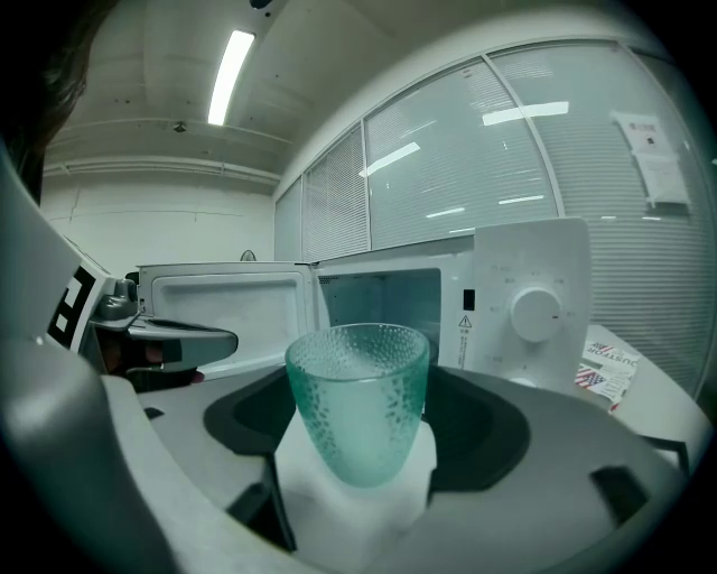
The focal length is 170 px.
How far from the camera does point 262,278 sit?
12.16 inches

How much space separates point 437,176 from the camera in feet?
2.613

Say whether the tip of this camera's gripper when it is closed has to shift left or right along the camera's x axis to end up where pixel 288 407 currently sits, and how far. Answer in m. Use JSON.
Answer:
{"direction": "left", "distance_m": 0.030}

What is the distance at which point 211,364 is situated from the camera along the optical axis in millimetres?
242

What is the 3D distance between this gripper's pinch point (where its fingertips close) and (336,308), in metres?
0.326

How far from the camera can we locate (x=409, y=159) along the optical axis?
906 millimetres

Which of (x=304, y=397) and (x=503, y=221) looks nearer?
(x=304, y=397)

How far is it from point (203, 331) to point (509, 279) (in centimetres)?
28.8

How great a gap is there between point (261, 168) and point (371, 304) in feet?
10.825

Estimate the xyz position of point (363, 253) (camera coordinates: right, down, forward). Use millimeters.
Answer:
(7, -50, 271)

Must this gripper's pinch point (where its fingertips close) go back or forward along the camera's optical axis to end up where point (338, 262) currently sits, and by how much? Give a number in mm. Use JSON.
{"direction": "forward", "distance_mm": 216}

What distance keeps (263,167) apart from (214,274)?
3.299 meters

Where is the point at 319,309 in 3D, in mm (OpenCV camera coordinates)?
(-92, 59, 390)

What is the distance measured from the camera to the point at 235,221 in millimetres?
2385

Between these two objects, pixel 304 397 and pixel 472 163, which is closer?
pixel 304 397

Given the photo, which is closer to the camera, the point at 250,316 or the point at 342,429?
the point at 342,429

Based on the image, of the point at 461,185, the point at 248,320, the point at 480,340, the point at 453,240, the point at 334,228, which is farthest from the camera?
the point at 334,228

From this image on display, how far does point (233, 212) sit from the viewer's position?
92.57 inches

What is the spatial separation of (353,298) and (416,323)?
210 mm

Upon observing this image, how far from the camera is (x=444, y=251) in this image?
0.177 meters

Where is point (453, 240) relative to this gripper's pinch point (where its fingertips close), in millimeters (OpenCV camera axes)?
(110, -102, 62)

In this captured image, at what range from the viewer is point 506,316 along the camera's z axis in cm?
10.9

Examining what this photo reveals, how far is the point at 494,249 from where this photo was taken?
0.116 metres

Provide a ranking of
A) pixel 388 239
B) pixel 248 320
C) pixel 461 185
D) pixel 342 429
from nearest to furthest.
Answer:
pixel 342 429 → pixel 248 320 → pixel 461 185 → pixel 388 239

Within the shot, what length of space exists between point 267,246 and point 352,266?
2987 mm

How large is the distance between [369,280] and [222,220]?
9.993ft

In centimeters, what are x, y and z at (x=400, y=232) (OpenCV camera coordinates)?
(25.5, -32.2, 100.3)
